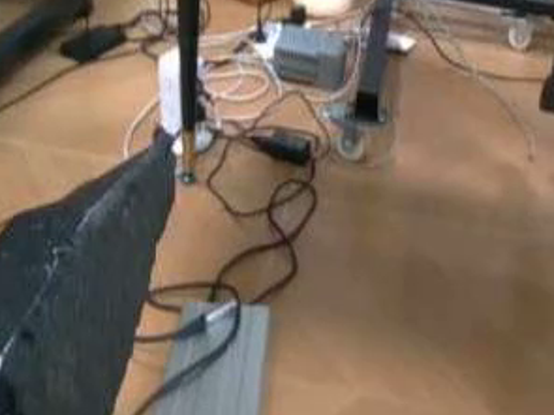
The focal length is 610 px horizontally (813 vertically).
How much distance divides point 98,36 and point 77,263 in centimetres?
178.8

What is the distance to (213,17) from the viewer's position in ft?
6.368

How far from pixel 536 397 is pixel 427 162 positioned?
566 mm

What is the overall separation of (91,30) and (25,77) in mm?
233

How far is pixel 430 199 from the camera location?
128.7 cm

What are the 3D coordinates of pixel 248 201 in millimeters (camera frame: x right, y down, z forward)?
(-52, -10, 1268)

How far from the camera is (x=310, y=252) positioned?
116.2cm

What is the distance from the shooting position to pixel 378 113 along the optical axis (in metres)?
1.291

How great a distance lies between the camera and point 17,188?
129.1 cm

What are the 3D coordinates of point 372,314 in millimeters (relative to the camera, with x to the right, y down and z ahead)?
(168, 138, 1050)

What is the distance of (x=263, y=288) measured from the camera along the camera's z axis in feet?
3.590

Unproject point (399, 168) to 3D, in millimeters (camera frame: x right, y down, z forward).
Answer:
(282, -67, 1373)

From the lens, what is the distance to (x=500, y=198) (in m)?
1.298

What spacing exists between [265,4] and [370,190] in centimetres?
92.4

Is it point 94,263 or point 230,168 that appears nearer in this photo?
point 94,263

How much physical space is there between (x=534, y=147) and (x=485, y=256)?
1.372ft

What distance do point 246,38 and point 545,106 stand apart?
86.8 centimetres

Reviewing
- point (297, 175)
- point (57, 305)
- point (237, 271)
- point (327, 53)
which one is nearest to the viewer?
point (57, 305)

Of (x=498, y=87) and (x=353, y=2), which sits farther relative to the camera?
(x=353, y=2)

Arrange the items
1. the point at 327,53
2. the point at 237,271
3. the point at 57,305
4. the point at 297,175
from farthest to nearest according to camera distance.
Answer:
1. the point at 327,53
2. the point at 297,175
3. the point at 237,271
4. the point at 57,305

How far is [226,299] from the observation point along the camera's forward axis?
1.069 meters

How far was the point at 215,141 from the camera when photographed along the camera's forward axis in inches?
56.29

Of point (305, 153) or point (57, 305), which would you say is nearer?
point (57, 305)
